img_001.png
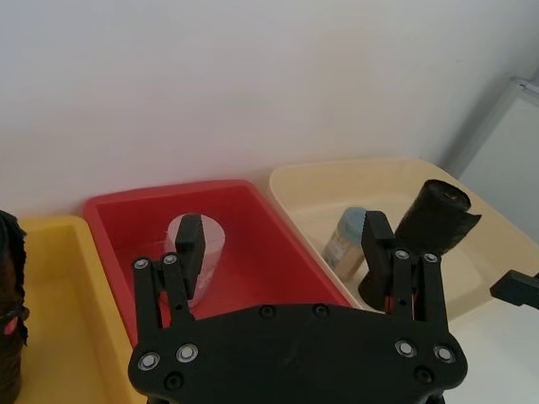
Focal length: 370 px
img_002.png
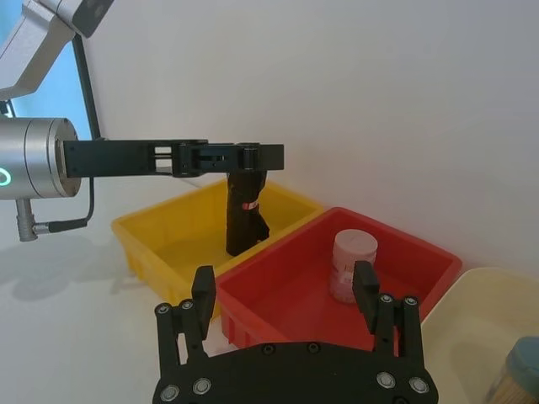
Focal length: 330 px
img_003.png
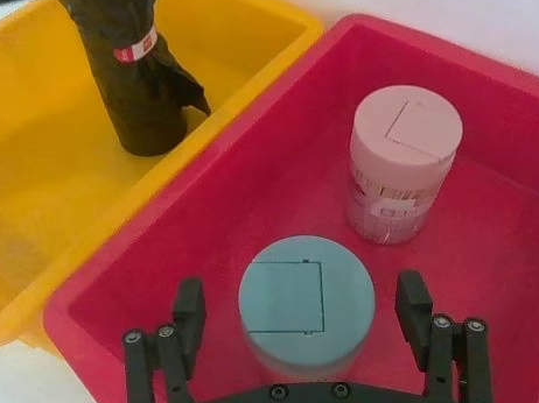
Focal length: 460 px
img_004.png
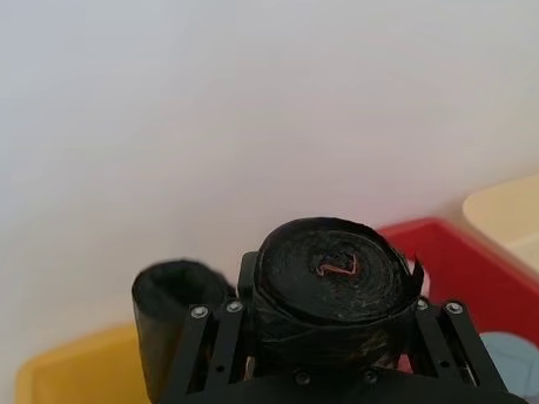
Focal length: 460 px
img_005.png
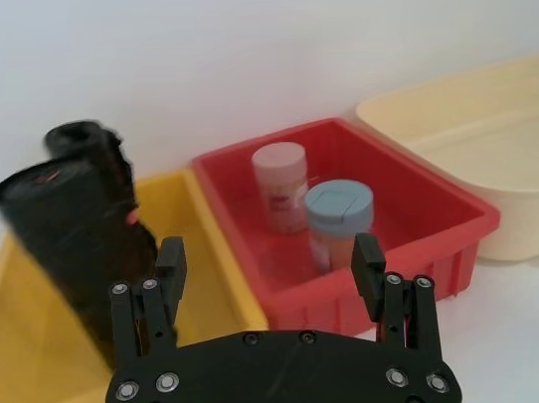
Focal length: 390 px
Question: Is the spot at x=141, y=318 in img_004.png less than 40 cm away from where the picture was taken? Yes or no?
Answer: Yes.

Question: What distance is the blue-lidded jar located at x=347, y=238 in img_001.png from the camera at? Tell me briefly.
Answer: I'd estimate 41.9 cm.

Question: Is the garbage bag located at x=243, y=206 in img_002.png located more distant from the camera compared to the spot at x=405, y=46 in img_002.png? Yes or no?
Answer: Yes.

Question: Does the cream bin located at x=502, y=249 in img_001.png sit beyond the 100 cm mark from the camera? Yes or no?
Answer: No.

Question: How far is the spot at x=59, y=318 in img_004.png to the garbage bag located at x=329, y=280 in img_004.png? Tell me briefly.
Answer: They're about 23.1 cm apart.

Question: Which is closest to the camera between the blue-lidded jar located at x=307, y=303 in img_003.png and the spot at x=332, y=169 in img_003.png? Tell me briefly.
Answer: Looks like the blue-lidded jar located at x=307, y=303 in img_003.png.

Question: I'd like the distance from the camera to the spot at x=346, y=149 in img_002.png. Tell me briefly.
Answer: It's 46.0 cm away.

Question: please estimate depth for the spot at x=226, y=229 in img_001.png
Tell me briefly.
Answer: Close to 44.6 cm.

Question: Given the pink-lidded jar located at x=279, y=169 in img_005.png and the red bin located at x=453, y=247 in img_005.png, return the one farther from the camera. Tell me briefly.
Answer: That would be the pink-lidded jar.

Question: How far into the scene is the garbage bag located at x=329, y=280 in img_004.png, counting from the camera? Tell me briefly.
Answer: 14.2 cm or so.

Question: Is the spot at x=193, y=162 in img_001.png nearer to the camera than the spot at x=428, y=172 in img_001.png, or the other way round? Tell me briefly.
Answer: The spot at x=193, y=162 in img_001.png.

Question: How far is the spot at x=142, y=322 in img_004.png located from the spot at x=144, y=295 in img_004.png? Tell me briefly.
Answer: My estimate is 1.2 cm.

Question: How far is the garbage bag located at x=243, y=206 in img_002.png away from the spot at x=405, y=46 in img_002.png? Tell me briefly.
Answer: 26.8 cm or so.

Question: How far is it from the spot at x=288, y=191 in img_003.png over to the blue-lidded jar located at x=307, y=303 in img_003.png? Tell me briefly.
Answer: Straight line: 12.9 cm.

